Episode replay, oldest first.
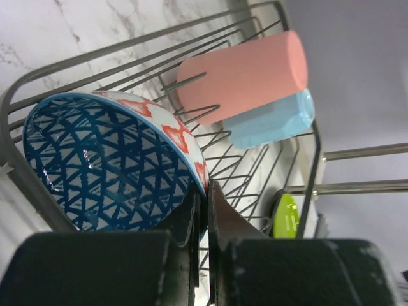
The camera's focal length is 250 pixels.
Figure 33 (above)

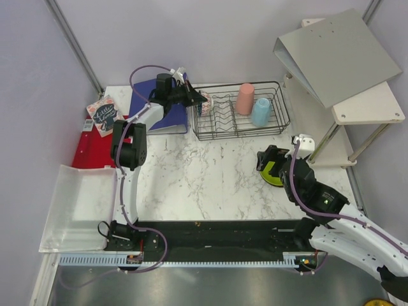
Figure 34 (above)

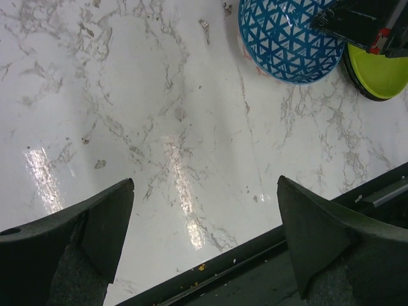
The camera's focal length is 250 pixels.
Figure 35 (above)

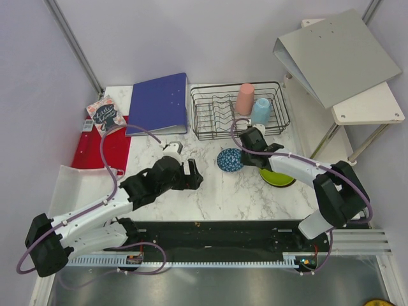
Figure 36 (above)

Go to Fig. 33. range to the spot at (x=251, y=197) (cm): 45.5
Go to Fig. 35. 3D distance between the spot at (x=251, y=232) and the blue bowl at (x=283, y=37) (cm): 23.2
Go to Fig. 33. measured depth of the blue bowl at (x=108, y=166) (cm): 18.6
